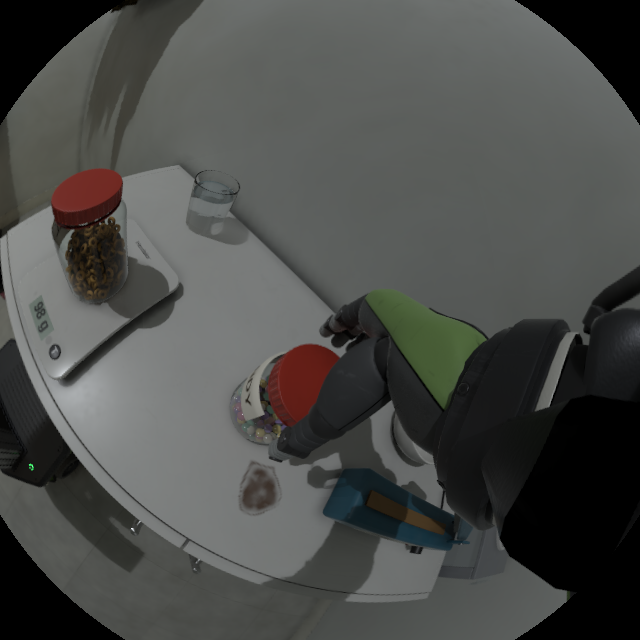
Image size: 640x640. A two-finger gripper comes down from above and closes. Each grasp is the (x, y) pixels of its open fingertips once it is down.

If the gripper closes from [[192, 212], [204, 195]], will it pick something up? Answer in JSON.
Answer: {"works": true}

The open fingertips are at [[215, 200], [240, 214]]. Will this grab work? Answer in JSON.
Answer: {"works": true}

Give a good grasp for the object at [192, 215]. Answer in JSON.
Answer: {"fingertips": [[185, 198], [235, 210]]}

